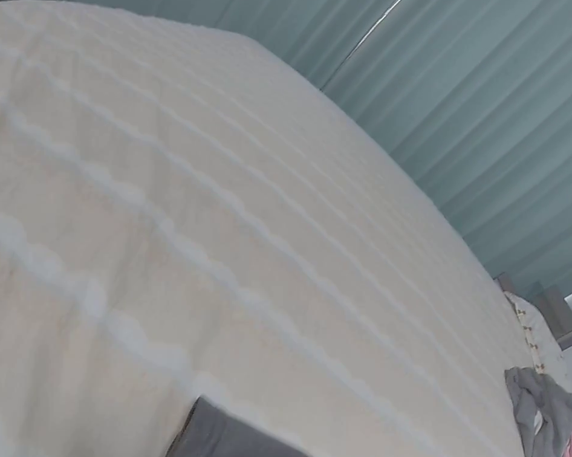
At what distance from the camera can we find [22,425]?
0.08m

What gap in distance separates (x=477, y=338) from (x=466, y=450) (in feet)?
1.07

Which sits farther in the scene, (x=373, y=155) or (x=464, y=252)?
(x=464, y=252)

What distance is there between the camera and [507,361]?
66.2 centimetres

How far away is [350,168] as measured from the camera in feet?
2.09

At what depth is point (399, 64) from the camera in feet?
4.57

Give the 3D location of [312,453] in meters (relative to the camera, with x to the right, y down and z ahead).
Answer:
(0.021, 0.131, 0.157)

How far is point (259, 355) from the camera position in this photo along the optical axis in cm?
18.2

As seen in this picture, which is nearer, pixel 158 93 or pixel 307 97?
pixel 158 93

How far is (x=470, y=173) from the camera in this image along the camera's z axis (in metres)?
1.50

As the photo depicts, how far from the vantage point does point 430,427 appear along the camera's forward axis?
259 millimetres

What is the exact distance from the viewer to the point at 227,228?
0.805ft

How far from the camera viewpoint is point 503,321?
0.92 m

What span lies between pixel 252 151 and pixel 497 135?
149.8 cm

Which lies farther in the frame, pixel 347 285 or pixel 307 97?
pixel 307 97

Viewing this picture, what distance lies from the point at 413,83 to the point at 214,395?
1.60 meters

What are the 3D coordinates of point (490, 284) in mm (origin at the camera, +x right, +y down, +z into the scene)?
(816, 174, 1152)

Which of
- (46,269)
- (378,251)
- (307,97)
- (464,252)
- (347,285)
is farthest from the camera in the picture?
(464,252)

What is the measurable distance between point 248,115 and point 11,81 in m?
0.31

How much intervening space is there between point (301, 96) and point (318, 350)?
0.77 metres

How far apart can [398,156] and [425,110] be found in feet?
0.82

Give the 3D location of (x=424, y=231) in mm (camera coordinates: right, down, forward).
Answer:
(332, -3, 755)

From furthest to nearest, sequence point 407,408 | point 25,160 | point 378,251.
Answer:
point 378,251 > point 407,408 > point 25,160
